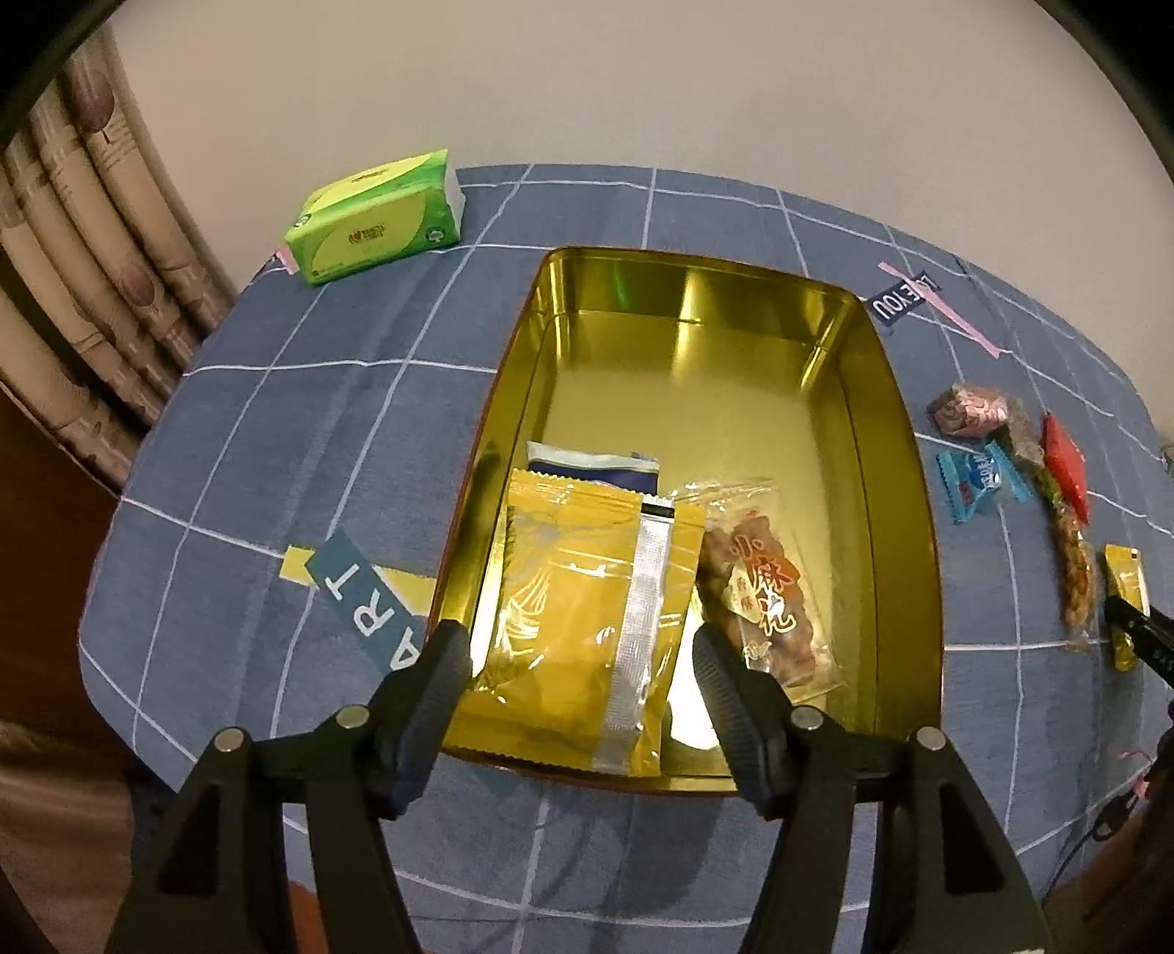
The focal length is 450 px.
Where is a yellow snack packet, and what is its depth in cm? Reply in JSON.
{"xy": [601, 564], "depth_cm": 14.6}
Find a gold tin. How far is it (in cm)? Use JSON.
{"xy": [706, 365], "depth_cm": 23.0}
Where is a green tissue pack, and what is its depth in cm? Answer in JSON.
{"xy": [393, 210], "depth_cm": 25.5}
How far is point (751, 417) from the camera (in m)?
0.215
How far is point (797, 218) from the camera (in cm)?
31.2
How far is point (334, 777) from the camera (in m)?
0.053
